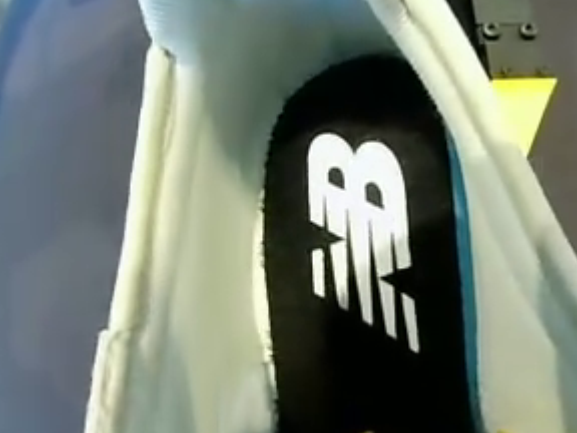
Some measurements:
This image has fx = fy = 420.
Query: depth from camera for the insole @ x=369, y=271
A. 2.1cm
B. 3.7cm
C. 10.9cm
D. 6.3cm
Result: C
Query: Any idea how far the insole @ x=369, y=271 is from the spot at pixel x=399, y=281?
Result: 0.8cm
Query: The spot at pixel x=399, y=281 and the spot at pixel x=465, y=103: which is further from the camera?
A. the spot at pixel x=465, y=103
B. the spot at pixel x=399, y=281
Result: B
